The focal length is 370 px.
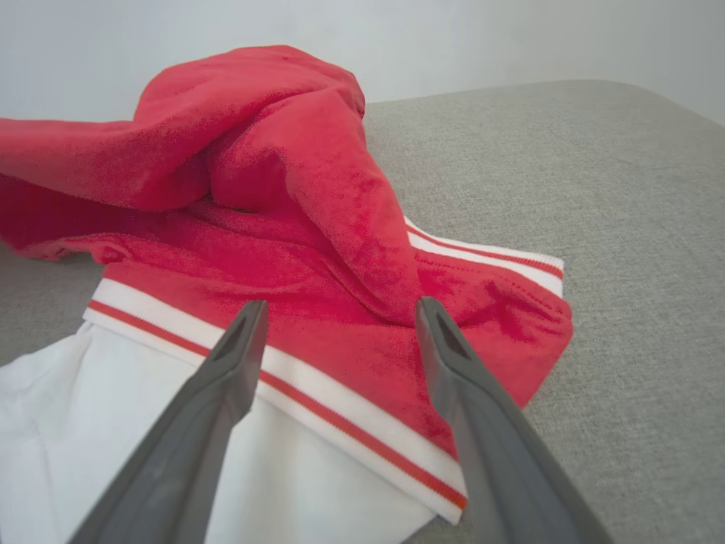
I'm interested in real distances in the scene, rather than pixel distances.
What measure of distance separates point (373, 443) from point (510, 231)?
128mm

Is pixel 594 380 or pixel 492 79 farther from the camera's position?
pixel 492 79

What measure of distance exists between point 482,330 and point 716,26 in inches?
27.39

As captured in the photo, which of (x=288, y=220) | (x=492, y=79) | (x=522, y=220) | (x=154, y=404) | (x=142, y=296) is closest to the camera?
(x=154, y=404)

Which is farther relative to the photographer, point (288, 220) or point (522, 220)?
point (522, 220)

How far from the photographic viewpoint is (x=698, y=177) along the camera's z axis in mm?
221

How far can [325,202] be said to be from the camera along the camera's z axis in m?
0.141

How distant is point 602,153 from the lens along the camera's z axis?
0.247 metres

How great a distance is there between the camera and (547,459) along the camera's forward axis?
62 mm

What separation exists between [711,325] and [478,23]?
490 mm

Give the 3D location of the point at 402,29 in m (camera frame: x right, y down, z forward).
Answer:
(0.051, -0.310, 0.490)

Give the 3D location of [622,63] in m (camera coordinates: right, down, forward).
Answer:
(0.369, -0.296, 0.534)

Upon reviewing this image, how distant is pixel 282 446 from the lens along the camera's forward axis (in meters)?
0.116

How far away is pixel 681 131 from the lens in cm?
27.7

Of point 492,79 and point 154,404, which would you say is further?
point 492,79

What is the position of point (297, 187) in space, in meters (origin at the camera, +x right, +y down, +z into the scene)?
(-0.025, -0.033, 0.145)

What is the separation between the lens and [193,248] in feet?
0.577

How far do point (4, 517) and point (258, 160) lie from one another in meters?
0.155

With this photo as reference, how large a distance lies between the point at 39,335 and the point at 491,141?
285 millimetres

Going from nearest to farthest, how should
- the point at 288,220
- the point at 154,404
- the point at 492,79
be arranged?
the point at 154,404, the point at 288,220, the point at 492,79

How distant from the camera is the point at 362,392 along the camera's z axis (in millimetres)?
118

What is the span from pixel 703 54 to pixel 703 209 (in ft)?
1.771

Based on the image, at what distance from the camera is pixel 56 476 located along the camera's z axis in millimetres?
112
